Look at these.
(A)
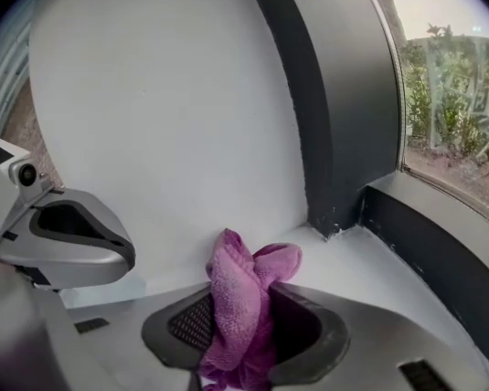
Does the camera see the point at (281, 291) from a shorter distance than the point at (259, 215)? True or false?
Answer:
True
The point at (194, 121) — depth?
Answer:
The range from the camera to the point at (194, 121) is 10.6 cm.
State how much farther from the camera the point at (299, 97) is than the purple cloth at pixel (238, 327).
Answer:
Compared with the purple cloth at pixel (238, 327), the point at (299, 97) is farther from the lens by 4.2 cm.
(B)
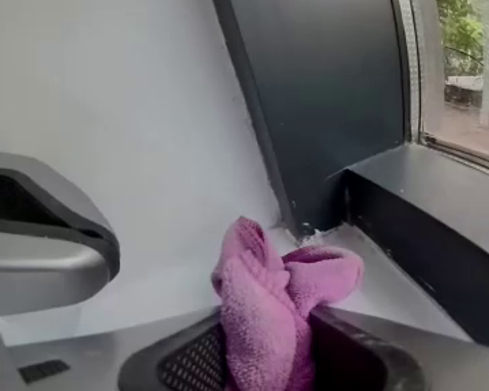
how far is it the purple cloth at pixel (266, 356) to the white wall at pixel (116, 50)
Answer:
distance from the purple cloth at pixel (266, 356) to the white wall at pixel (116, 50) is roughly 18.7 cm
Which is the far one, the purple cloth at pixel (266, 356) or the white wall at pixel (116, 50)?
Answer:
Between the purple cloth at pixel (266, 356) and the white wall at pixel (116, 50), the more distant from the lens is the white wall.
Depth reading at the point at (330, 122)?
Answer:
Along the camera's viewing axis, the point at (330, 122) is 11.6 cm out.
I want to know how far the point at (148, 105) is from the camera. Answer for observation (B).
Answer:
The point at (148, 105) appears at a camera distance of 13.4 cm.
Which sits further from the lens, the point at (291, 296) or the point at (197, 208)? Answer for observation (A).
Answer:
Looking at the point at (197, 208) and the point at (291, 296), the one further back is the point at (197, 208).
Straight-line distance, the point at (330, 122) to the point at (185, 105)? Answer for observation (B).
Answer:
The estimated distance from the point at (185, 105) to the point at (330, 122) is 9.8 cm.
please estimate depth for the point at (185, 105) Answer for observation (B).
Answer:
From the lens, the point at (185, 105) is about 13.9 cm away.
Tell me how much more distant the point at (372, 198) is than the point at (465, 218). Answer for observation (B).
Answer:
How much farther the point at (372, 198) is than the point at (465, 218) from the camera: 5.3 cm.
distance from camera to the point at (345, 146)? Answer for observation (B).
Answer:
In camera coordinates, the point at (345, 146) has a depth of 12.5 cm.
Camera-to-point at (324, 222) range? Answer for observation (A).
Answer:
The camera depth at the point at (324, 222) is 12.9 cm.
